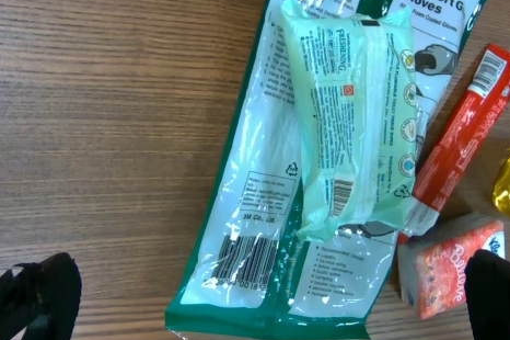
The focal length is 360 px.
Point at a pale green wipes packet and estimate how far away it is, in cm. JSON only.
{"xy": [351, 56], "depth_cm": 17.8}
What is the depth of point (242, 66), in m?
0.205
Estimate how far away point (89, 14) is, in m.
0.180
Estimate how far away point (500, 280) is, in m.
0.074
